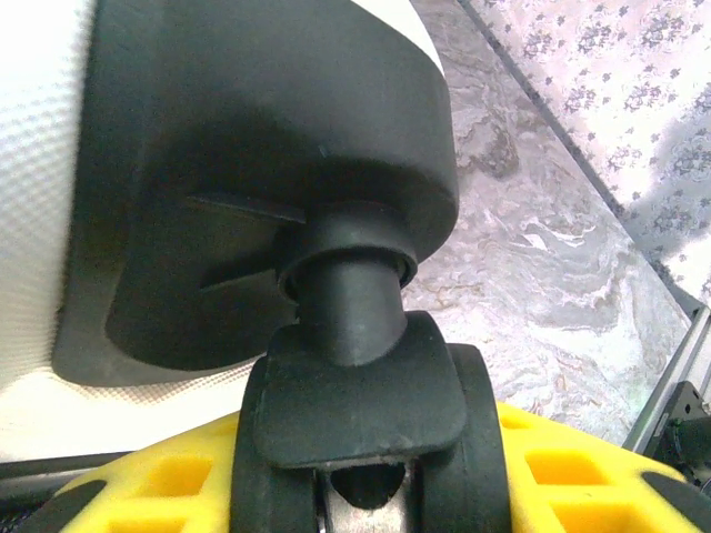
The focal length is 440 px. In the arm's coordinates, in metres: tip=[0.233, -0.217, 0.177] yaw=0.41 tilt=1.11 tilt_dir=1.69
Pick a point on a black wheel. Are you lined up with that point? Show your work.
Black wheel: at (367, 422)
Going straight down, the gripper lands at: (367, 431)
Error right in the picture ≈ -0.017 m
Error up in the picture ≈ -0.007 m, ignoring height (the point only appears above the landing spot because of the viewpoint)
Picture right, in the arm's axes = (cos(yaw), sin(yaw)) = (cos(0.41), sin(0.41)) = (0.917, 0.399)
Picture up, in the arm's axes = (-sin(yaw), cos(yaw)) = (-0.399, 0.917)
Move = error right × picture right + error up × picture up = -0.017 × (0.917, 0.399) + (-0.007) × (-0.399, 0.917) = (-0.013, -0.013) m
New position = tip + move = (0.233, -0.217) + (-0.013, -0.013) = (0.220, -0.230) m
Distance to move = √((-0.013)² + (-0.013)²) = 0.018 m
Lined up (within 0.02 m)? 0.018 < 0.02, so yes
